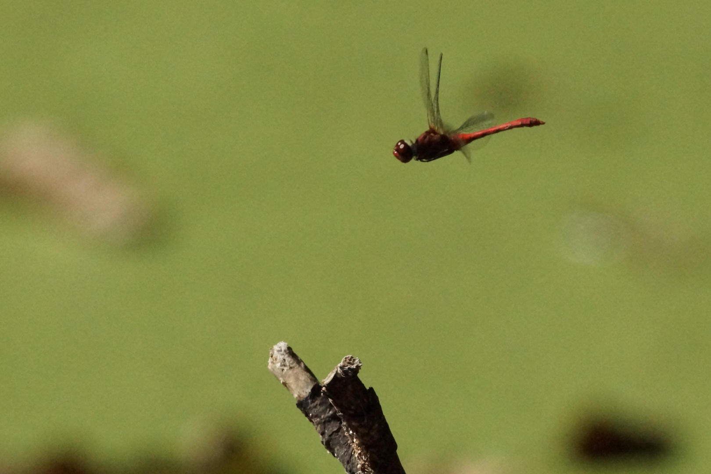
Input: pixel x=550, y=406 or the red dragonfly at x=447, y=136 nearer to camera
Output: the red dragonfly at x=447, y=136
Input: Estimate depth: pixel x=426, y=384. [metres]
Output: Pixel x=426, y=384 sits about 0.46 metres away.
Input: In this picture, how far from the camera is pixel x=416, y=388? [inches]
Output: Roughly 18 inches.
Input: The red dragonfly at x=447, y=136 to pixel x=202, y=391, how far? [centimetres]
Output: Around 18 centimetres, point to point.
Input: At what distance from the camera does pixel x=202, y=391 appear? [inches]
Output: Pixel x=202, y=391 sits about 18 inches away.
